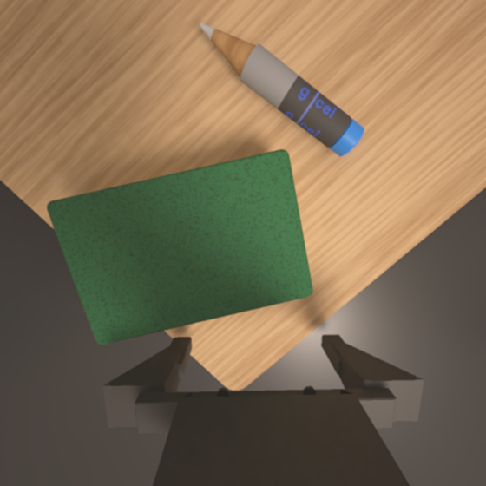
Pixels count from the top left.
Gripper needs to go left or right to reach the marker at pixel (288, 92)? right
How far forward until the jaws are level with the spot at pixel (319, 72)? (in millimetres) about 12 millimetres
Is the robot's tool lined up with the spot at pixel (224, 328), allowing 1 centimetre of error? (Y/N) N
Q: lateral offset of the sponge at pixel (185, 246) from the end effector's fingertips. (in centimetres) left 3.6 centimetres
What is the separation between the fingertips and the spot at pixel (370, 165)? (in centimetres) about 12.5 centimetres
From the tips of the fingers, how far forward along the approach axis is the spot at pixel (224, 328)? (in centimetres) about 0.9 centimetres
